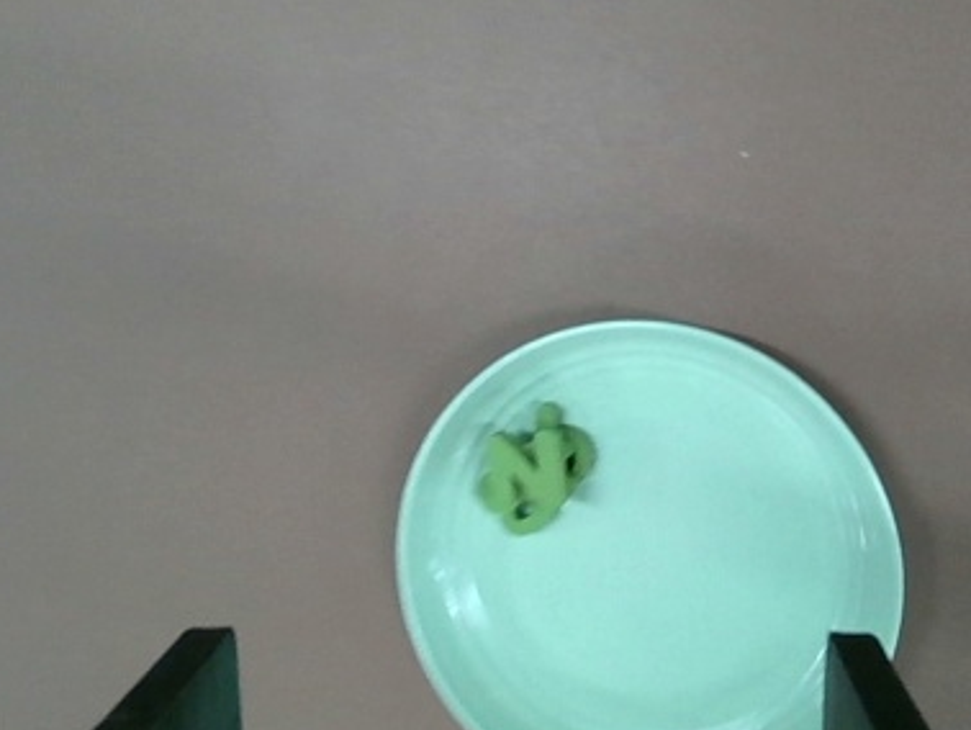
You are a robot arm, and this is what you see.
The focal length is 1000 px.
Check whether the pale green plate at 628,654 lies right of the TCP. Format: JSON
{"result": true}

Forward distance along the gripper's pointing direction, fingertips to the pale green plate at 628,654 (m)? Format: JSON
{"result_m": 0.242}

